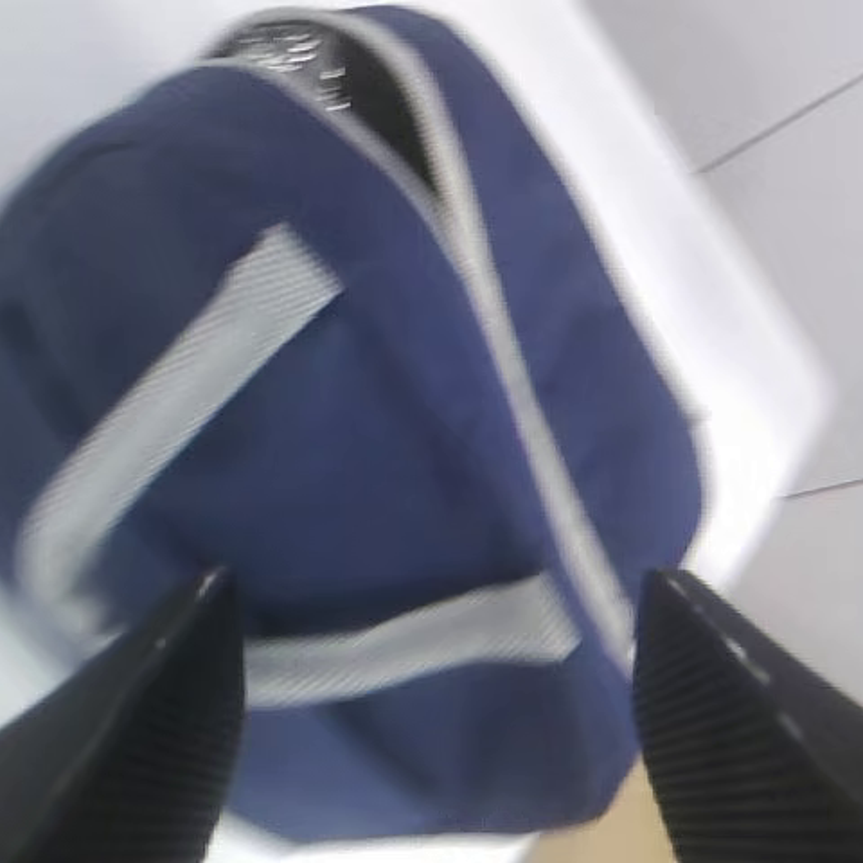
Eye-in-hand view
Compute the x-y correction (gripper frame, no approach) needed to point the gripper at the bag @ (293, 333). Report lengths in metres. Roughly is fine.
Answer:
In gripper coordinates, pointing the fingers straight at the bag @ (293, 333) calls for a shift of 0.03 metres to the left and 0.02 metres up.
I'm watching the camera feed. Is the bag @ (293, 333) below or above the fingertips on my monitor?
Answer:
The bag @ (293, 333) appears above the fingertips in the image.
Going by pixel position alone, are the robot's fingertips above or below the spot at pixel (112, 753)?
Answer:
The robot's fingertips appear above the spot at pixel (112, 753) in the photo.
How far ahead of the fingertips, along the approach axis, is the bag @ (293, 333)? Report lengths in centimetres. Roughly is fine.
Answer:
7 centimetres ahead.
